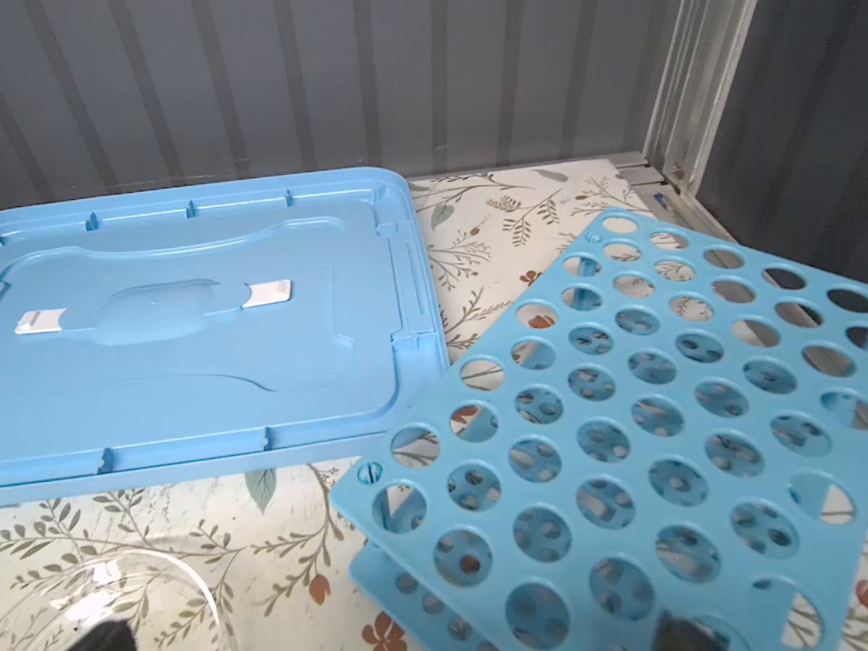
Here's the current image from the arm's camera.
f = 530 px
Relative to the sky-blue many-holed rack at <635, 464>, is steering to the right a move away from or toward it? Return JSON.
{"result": "toward"}

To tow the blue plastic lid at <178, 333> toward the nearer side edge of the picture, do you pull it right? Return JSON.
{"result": "no"}

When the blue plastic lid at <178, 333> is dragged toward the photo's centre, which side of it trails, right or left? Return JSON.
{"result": "left"}

